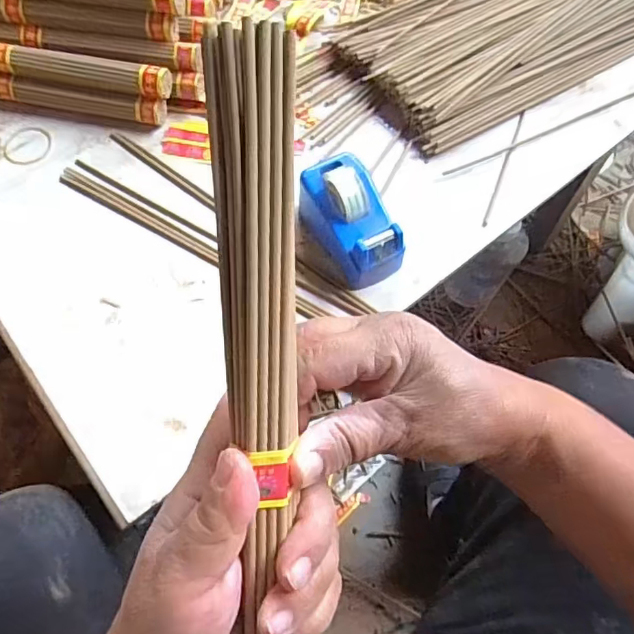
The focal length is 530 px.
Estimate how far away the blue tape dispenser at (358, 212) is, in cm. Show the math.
Endpoints: (314, 164), (381, 281)
Actual size ~ 11.1 cm
Size in pixels = sqrt((381 - 314)**2 + (281 - 164)**2) = 135 px
Distance from the camera = focal length * actual size / size in pixels = 530 * 11.1 / 135 = 43.6 cm
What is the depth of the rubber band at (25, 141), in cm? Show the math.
Endpoints: (0, 146), (52, 146)
Actual size ~ 5.0 cm
Size in pixels = 52 - 0 = 52 px
Distance from the camera = focal length * actual size / size in pixels = 530 * 5.0 / 52 = 51.0 cm
